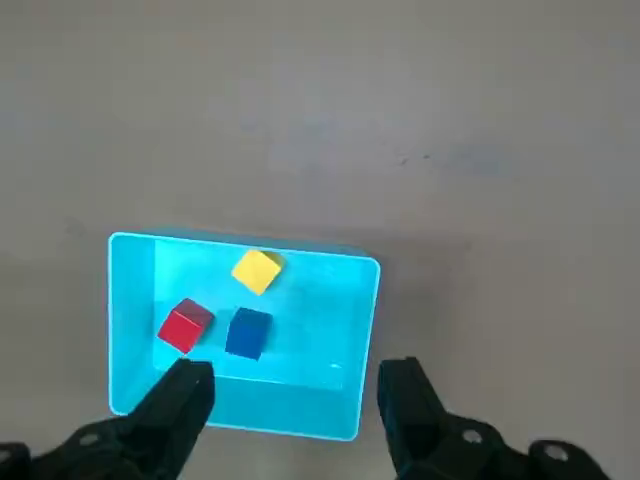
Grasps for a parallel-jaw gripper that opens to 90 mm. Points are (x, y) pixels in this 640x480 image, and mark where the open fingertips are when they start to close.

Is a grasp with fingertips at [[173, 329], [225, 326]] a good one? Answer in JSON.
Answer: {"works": false, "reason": "finger_hits_object"}

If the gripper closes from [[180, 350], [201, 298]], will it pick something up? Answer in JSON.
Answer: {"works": true}

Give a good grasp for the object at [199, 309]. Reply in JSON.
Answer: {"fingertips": [[165, 310], [210, 336]]}

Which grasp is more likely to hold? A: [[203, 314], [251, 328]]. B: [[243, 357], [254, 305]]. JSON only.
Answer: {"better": "B", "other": "finger_hits_object"}

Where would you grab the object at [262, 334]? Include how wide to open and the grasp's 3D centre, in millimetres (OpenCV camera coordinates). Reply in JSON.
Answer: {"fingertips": [[225, 325], [274, 338]], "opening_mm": 70, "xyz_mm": [-102, 122, 541]}

